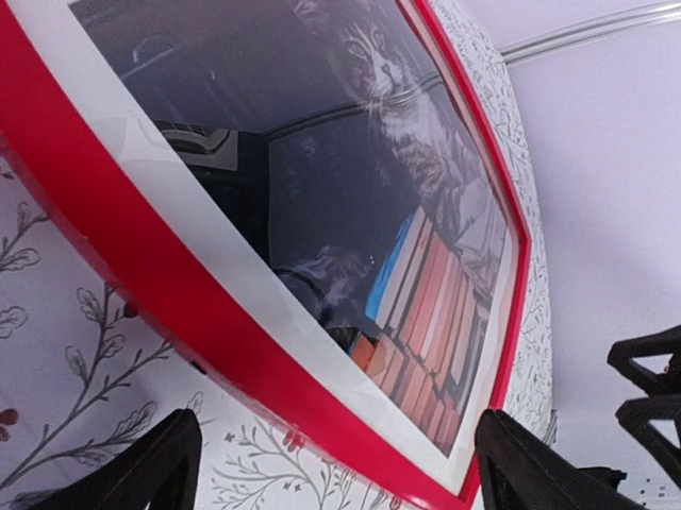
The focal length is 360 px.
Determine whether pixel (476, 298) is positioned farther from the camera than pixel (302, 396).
yes
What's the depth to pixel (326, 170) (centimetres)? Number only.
15.4
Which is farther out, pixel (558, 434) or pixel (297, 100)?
pixel (558, 434)
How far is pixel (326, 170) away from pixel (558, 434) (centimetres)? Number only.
75.7
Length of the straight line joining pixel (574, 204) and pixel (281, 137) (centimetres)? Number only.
62.3
